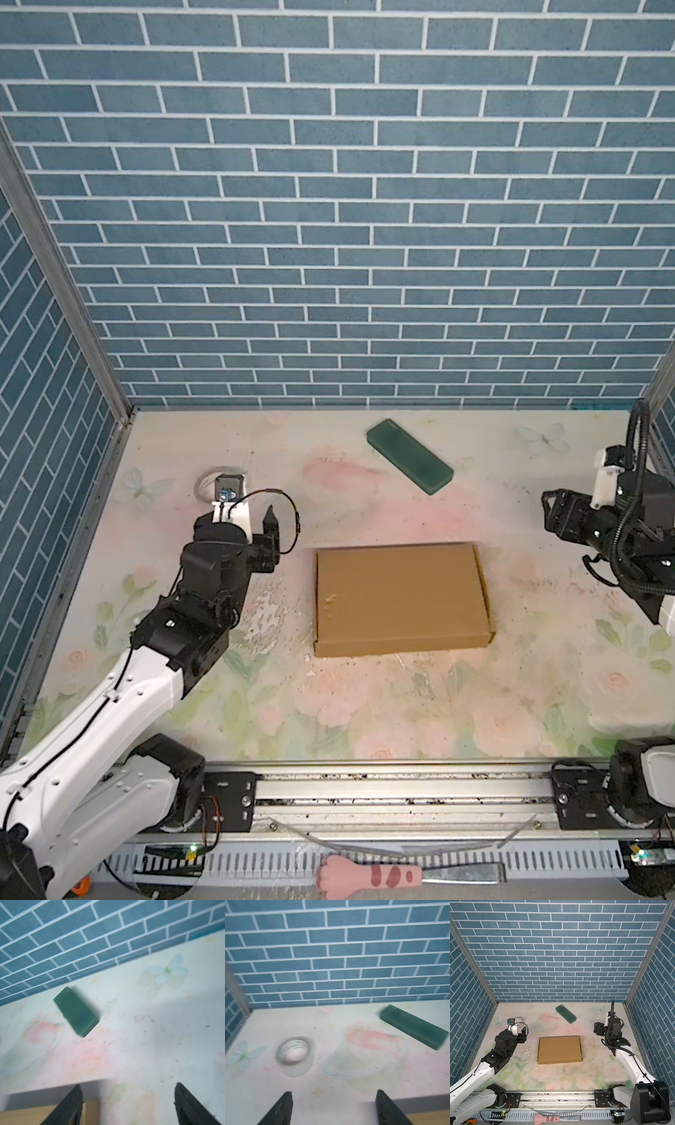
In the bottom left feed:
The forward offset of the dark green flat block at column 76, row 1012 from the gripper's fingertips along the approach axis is 284 millimetres.
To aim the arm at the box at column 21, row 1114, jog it 203 millimetres left and 180 millimetres down.
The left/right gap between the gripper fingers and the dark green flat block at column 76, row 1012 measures 144 millimetres left.
